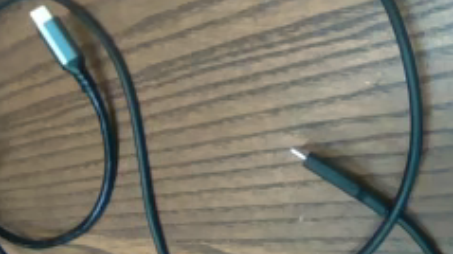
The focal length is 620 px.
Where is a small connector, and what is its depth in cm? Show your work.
Position in the image: (52, 31)
Edges: (36, 7), (77, 69)
Apparent size = √((77 - 36)² + (69 - 7)²) = 74 px
Physical size ≈ 3.7 cm
Distance from the camera = focal length · physical size / apparent size = 620 · 3.7 / 74 = 31.0 cm
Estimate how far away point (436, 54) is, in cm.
21.4
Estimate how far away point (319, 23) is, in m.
0.234
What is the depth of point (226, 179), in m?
0.261
